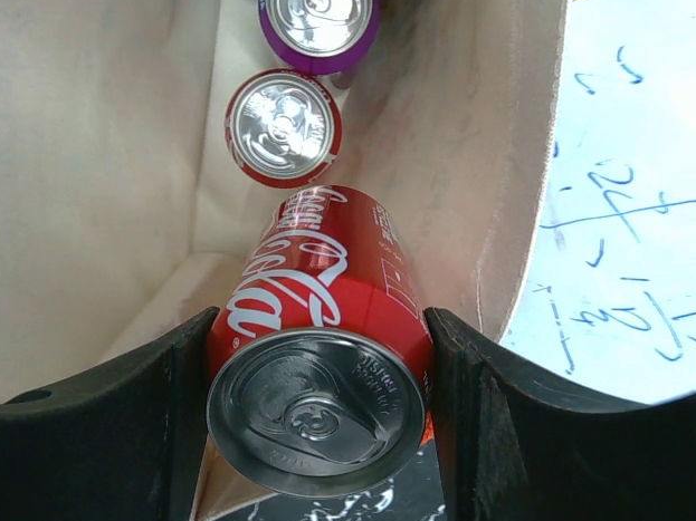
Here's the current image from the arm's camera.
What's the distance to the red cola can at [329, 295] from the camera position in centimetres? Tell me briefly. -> Roughly 10.7 centimetres.
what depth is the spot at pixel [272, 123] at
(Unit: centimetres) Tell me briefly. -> Roughly 23.3 centimetres.
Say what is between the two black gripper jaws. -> A red Coca-Cola can is between the two jaws.
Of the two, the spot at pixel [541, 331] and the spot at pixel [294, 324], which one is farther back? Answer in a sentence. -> I'd go with the spot at pixel [541, 331].
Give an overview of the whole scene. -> A gripper with black jaws holds a red soda can over an open beige fabric bag or bin. Two more cans, one with a red side and one with a purple side, stand inside it. A white surface with blue handwriting is visible to the right.
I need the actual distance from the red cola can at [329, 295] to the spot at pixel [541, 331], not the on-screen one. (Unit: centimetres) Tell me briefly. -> 28.5 centimetres
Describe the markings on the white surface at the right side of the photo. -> It has scattered blue handwritten strokes that look like writing or math notation.
